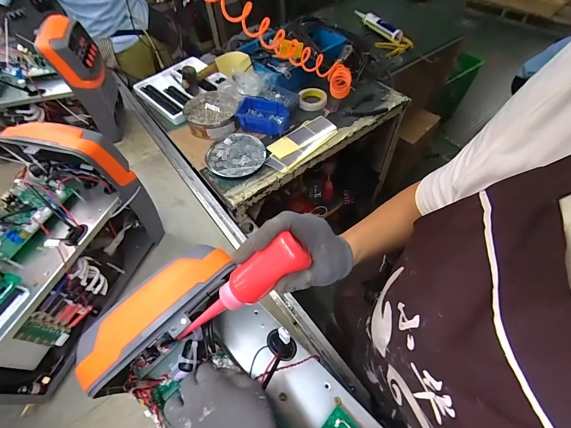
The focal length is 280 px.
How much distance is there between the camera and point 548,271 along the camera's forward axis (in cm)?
17.2

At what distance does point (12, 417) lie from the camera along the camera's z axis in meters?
0.539

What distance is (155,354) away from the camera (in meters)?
0.374

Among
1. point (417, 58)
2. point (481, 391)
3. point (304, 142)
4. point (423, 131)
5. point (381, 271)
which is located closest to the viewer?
point (481, 391)

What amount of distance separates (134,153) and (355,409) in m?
0.974

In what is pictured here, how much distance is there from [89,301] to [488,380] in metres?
0.669

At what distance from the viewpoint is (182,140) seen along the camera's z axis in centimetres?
96.0

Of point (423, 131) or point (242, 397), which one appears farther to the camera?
point (423, 131)

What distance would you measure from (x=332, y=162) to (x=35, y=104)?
106.9cm

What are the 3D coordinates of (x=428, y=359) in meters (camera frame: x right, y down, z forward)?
(0.114, 0.116, 0.221)

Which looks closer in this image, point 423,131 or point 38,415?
point 38,415

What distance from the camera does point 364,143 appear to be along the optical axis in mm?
1209

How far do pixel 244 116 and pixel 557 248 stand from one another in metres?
0.877

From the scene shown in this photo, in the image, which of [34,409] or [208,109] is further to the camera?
[208,109]

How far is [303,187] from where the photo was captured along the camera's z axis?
1.342 meters

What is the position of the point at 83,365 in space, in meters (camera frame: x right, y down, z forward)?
(-0.211, 0.158, 0.290)

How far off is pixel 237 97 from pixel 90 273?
2.315 ft

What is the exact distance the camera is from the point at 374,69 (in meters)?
1.164

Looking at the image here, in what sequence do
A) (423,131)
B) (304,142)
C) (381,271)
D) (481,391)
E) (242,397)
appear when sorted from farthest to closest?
(423,131) → (304,142) → (381,271) → (242,397) → (481,391)

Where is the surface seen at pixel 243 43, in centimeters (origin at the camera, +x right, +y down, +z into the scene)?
(-19.0, -76.4, 124.1)

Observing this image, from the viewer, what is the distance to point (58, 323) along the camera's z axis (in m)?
0.537

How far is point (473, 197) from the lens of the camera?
0.236m
